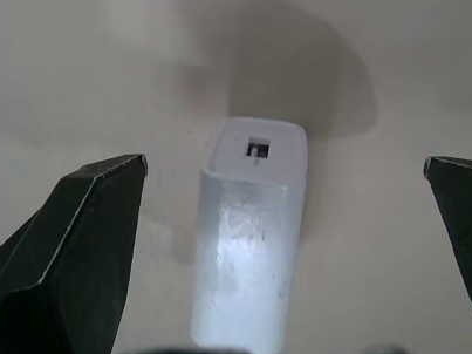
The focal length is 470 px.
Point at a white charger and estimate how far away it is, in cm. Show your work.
Position in the image: (247, 238)
Endpoints: (197, 231), (298, 243)
Span in pixels = sqrt((298 - 197)^2 + (243 - 231)^2) = 102 px
True span ≈ 2.4 cm
Depth = focal length * true span / span in pixels = 470 * 2.4 / 102 = 11.1 cm
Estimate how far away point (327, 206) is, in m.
0.13
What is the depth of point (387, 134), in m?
0.12
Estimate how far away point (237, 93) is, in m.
0.12
